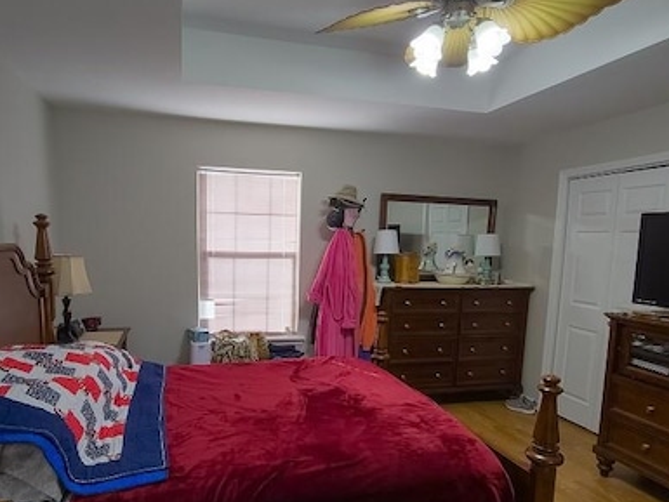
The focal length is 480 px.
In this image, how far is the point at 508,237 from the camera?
15.2 feet

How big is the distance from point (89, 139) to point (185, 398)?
2361 millimetres

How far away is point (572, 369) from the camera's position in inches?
150

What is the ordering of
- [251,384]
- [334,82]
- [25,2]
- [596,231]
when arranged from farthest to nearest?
[596,231]
[334,82]
[251,384]
[25,2]

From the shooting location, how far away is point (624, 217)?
3.53 m

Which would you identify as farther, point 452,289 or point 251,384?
point 452,289

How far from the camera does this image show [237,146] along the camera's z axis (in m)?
3.84

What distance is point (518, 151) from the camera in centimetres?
462

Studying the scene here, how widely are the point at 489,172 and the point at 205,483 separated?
3.94 meters

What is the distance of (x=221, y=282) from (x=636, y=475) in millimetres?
3146

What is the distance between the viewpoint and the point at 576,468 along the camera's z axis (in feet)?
9.83

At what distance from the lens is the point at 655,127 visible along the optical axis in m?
3.34

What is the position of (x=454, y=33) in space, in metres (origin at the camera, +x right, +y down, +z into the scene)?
(0.48, -0.88, 2.12)

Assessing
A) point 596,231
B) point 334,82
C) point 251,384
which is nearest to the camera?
point 251,384

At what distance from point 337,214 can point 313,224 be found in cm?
25

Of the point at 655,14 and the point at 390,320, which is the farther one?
the point at 390,320

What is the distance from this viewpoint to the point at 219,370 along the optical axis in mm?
2544

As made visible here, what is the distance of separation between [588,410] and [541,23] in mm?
2837

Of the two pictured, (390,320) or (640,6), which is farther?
(390,320)

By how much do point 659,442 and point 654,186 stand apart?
1649 mm

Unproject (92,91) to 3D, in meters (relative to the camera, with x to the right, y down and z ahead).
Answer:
(-1.51, -0.98, 3.01)

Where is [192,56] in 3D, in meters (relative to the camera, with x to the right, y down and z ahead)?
(-0.84, -1.11, 2.85)

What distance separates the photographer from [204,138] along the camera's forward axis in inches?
148
